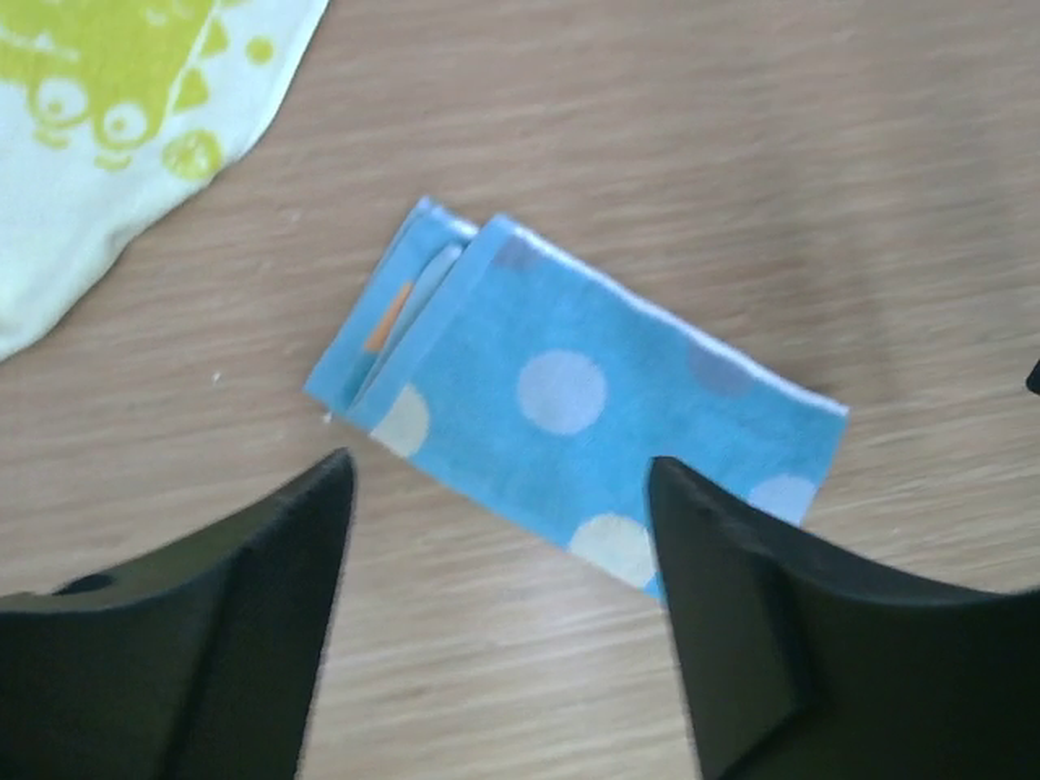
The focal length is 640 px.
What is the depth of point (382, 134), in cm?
35.6
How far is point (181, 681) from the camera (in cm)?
7.1
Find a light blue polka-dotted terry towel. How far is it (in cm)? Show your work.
Location: (493, 358)
Edges: (514, 521), (639, 300)
Span in pixels = sqrt((639 - 514)^2 + (521 - 300)^2) = 254 px
True span: about 13.4 cm
Distance = focal length * true span / span in pixels = 640 * 13.4 / 254 = 33.8 cm
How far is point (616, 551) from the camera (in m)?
0.33
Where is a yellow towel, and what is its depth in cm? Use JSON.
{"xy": [132, 98], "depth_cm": 34.6}
